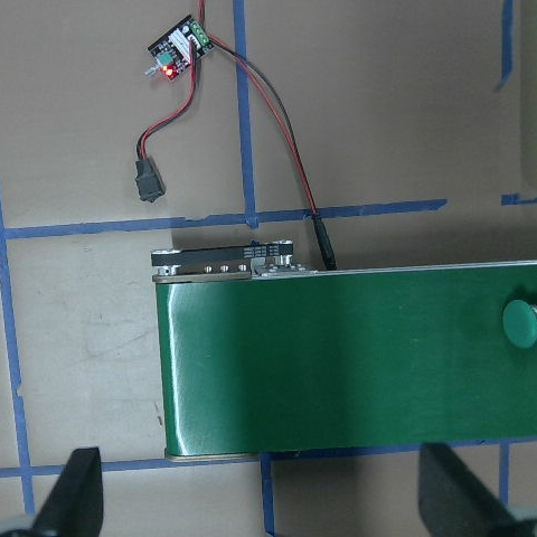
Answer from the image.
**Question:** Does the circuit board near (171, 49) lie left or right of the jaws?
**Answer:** Left.

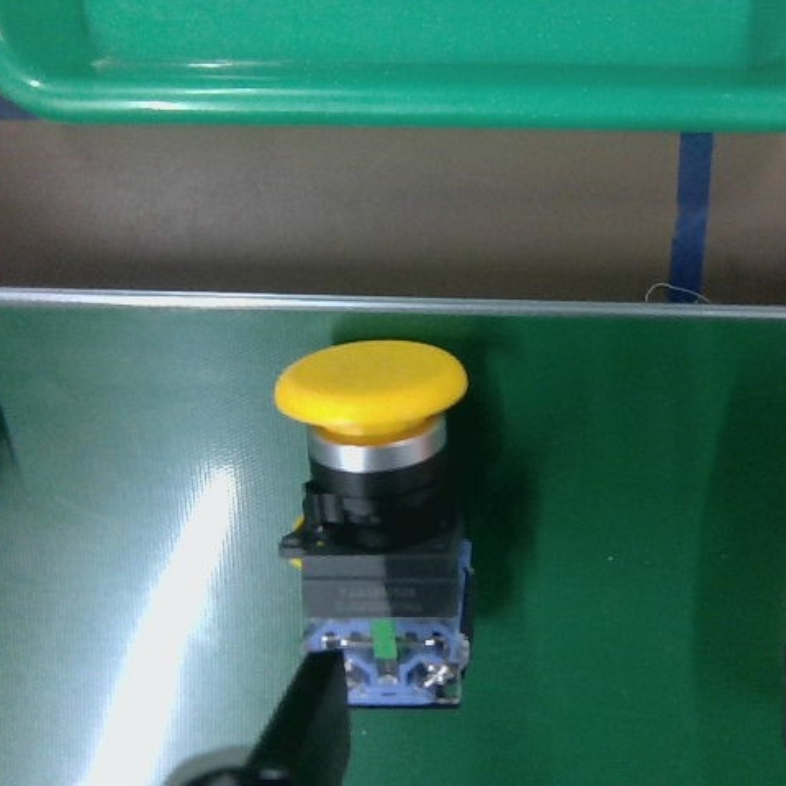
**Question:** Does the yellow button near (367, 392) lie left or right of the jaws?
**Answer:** Left.

